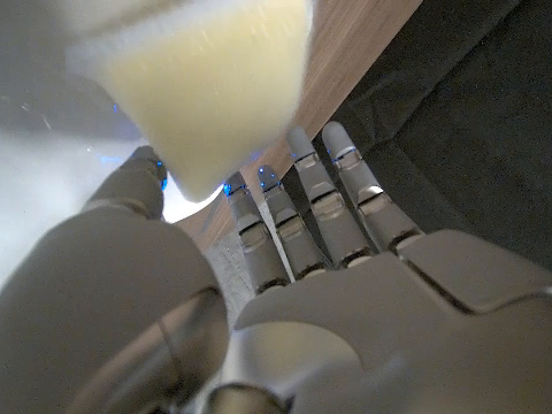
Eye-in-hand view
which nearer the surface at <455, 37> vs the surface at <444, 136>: the surface at <455, 37>
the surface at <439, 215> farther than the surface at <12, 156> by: 0.342 m
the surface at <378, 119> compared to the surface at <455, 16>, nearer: the surface at <455, 16>
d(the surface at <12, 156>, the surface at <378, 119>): 0.451 m
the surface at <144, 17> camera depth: 0.088 m
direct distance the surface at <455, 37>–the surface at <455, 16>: 0.021 m
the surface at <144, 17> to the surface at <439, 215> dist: 0.494 m
